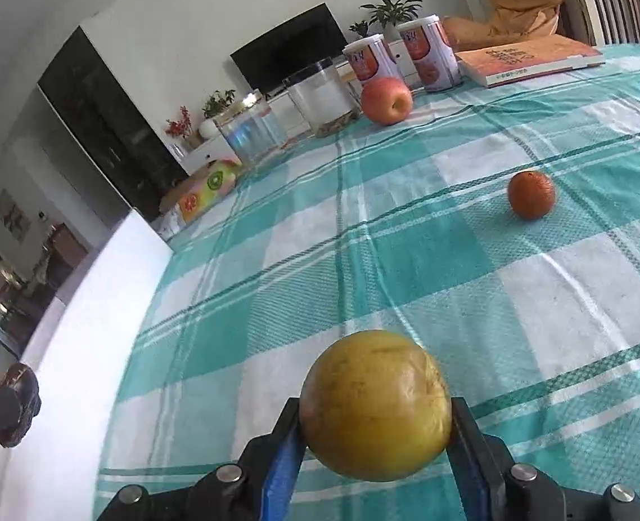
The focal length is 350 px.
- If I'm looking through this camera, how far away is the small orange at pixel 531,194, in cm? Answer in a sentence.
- The small orange at pixel 531,194 lies at roughly 18.1 centimeters from the camera.
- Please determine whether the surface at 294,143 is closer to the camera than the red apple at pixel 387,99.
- nope
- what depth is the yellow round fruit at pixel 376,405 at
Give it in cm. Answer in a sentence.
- In this image, the depth of the yellow round fruit at pixel 376,405 is roughly 8.1 centimeters.
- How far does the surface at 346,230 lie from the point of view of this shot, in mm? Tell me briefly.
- The surface at 346,230 sits 283 millimeters from the camera.
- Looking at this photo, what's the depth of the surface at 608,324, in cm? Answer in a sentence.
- From the lens, the surface at 608,324 is about 11.7 centimeters away.
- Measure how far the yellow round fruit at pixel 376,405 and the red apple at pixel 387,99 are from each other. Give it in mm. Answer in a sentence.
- As the crow flies, the yellow round fruit at pixel 376,405 to the red apple at pixel 387,99 is 406 millimeters.
